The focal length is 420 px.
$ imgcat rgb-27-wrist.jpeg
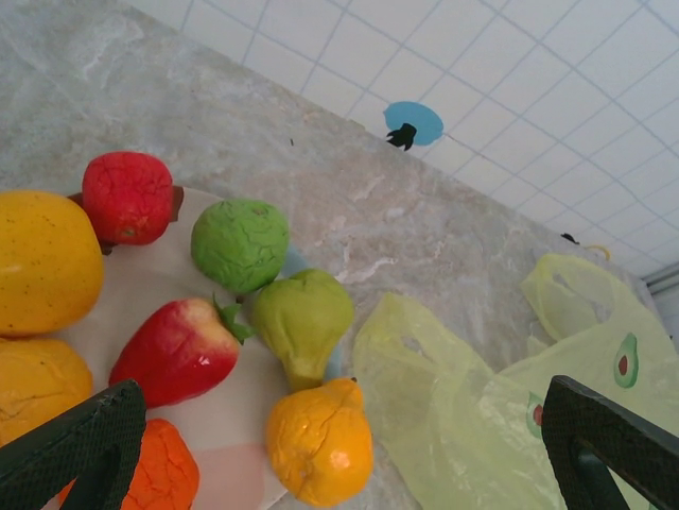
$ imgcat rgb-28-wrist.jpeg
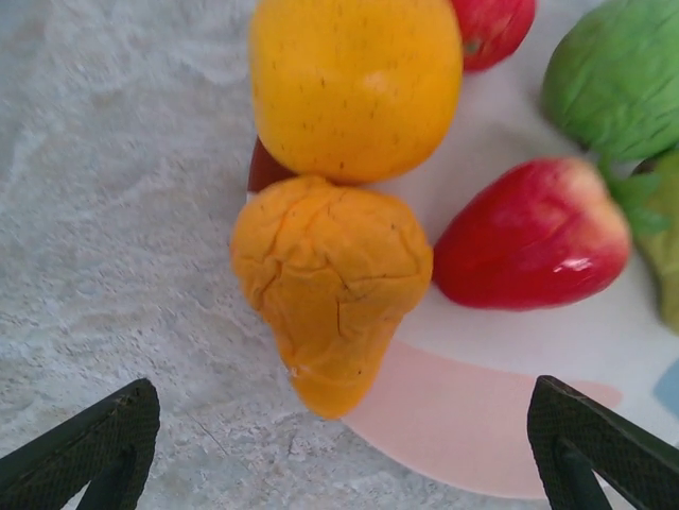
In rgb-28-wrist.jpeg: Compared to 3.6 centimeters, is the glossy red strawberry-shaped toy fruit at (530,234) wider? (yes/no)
yes
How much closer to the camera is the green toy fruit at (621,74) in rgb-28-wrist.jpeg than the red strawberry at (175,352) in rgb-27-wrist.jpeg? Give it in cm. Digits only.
7.5
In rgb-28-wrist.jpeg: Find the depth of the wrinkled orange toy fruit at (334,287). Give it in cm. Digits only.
12.0
